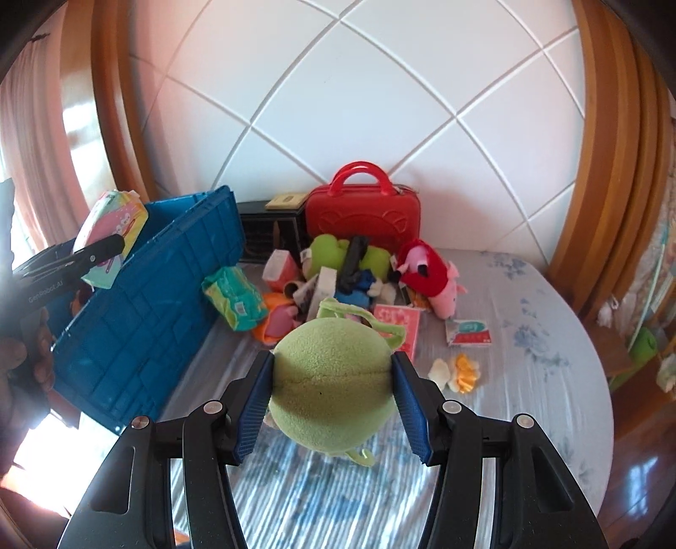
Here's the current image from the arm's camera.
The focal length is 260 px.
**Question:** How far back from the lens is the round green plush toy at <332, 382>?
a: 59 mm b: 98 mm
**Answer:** b

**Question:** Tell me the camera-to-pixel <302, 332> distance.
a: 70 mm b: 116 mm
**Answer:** b

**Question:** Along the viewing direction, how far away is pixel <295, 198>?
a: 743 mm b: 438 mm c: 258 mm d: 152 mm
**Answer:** a

